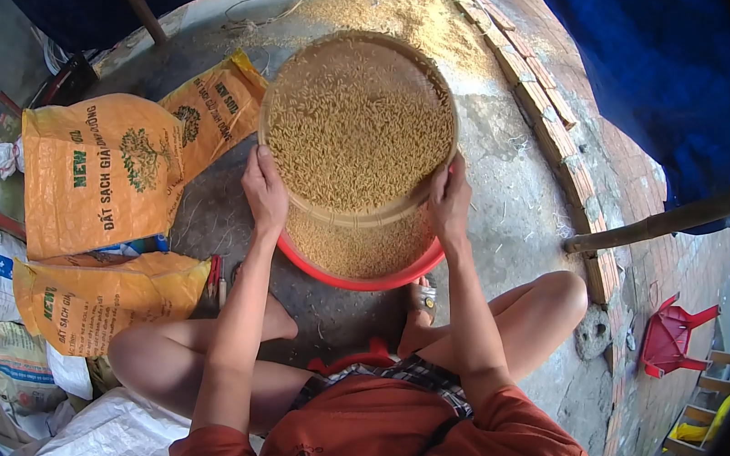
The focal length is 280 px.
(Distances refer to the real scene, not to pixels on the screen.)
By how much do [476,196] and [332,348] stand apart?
0.583 metres

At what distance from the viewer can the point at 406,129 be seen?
1.143 feet

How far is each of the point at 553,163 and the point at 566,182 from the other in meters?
0.081

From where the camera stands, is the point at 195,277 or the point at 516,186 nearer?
the point at 195,277

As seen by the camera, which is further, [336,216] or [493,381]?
[336,216]

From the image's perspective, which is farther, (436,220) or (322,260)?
(322,260)

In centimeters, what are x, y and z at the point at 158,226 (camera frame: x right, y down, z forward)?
(-48.9, 0.4, 53.6)

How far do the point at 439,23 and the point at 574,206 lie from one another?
0.888 m

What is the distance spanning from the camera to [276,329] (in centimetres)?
56.9

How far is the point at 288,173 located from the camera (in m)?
0.365

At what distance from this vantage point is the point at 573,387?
64.6cm

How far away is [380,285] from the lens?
21.76 inches

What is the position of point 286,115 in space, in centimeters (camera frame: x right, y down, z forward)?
(-9.6, -13.8, 31.6)

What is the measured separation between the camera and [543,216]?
78.4cm

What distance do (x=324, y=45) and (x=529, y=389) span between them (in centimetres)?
98.8

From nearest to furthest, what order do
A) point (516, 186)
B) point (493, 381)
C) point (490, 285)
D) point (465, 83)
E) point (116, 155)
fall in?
1. point (493, 381)
2. point (116, 155)
3. point (490, 285)
4. point (516, 186)
5. point (465, 83)

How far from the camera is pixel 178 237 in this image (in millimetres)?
675

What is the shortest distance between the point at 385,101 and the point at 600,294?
0.921 m

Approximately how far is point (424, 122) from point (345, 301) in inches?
19.21

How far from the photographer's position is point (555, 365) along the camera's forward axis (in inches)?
26.40

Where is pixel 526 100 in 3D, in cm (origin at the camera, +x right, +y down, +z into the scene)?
(61.6, -46.4, 84.4)

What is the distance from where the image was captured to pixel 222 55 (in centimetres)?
82.9

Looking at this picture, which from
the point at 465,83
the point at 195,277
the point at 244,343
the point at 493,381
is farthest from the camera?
the point at 465,83
